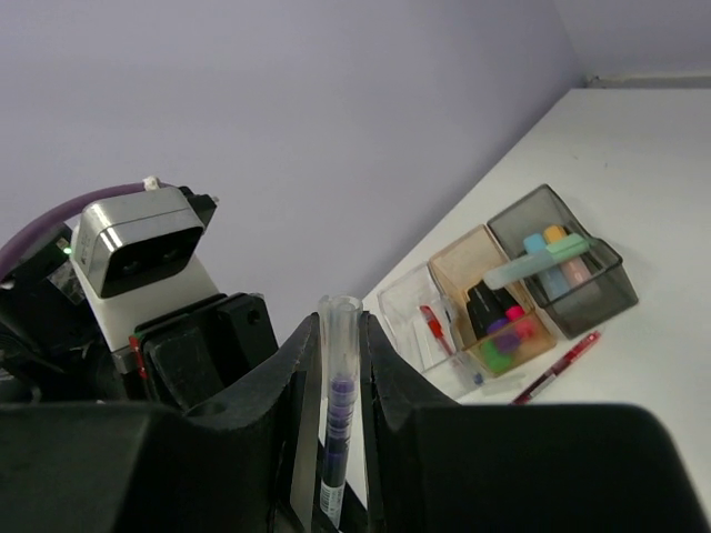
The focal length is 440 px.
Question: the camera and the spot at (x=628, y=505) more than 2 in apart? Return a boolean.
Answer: false

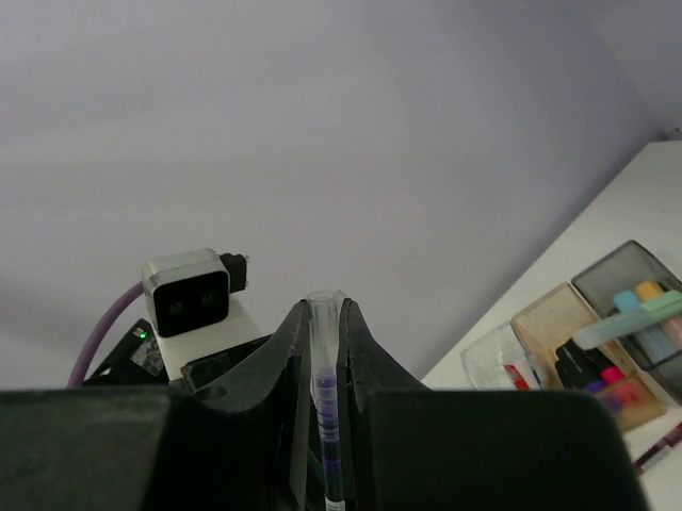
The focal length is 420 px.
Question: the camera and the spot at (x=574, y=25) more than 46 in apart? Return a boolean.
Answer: false

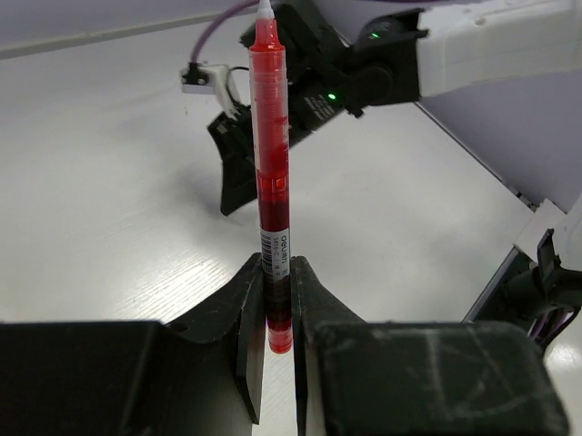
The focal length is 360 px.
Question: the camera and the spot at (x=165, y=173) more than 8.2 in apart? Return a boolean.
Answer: true

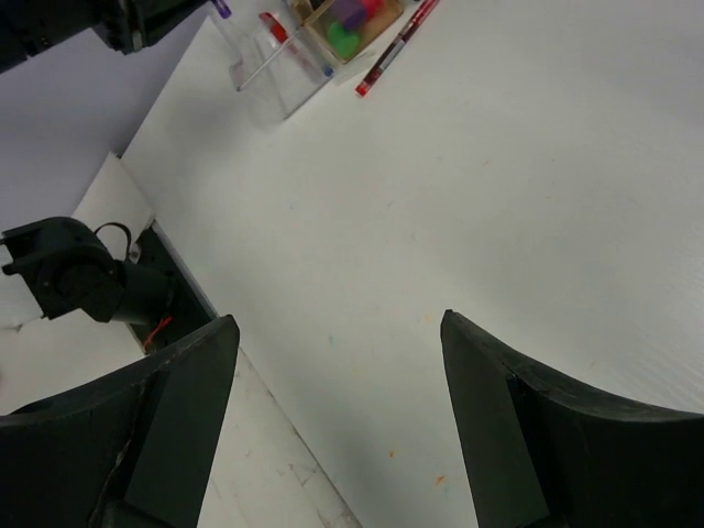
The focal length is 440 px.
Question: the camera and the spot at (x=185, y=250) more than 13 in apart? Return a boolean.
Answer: true

